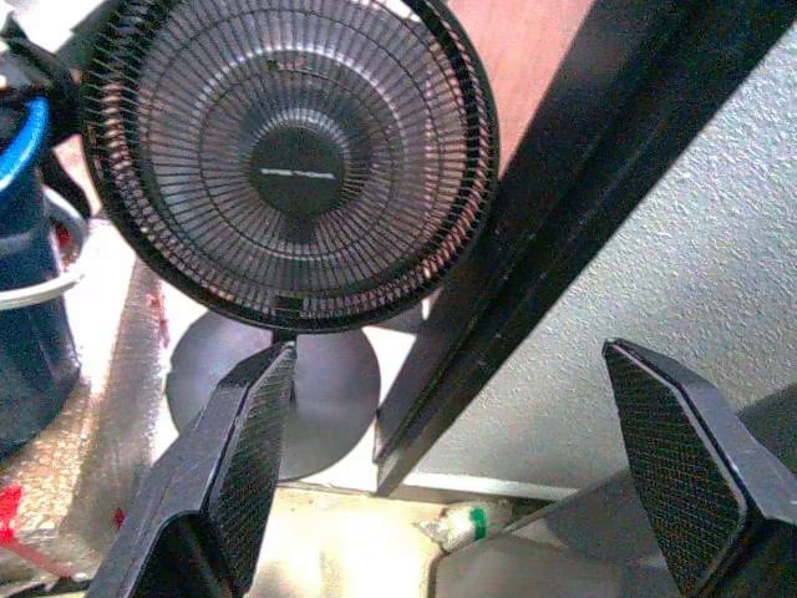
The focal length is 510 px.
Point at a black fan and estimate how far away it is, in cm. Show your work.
Location: (294, 152)
Opposite edges: (128, 239), (471, 239)
Apparent size = 471 - 128 = 343 px
Physical size ~ 30.4 cm
Depth = focal length * physical size / apparent size = 510 * 30.4 / 343 = 45.2 cm
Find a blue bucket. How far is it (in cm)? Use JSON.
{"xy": [40, 366], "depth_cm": 42.9}
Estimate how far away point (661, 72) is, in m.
0.261
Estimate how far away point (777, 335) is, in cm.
38.1
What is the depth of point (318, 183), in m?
0.439
